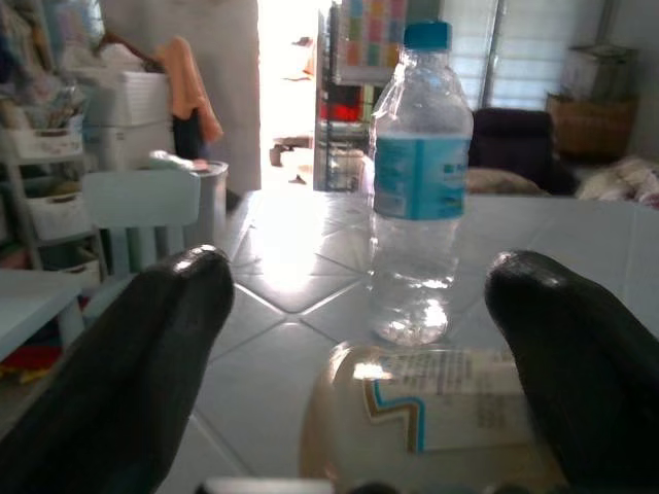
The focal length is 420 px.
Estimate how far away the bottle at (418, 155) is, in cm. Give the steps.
True span ≈ 22.4 cm
Edges: (397, 343), (434, 22)
Span in pixels = √((434 - 397)² + (343 - 22)²) = 323 px
Depth = focal length × true span / span in pixels = 420 × 22.4 / 323 = 29.1 cm
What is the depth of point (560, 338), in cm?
7.3
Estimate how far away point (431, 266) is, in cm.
30.1
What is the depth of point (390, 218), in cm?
29.4
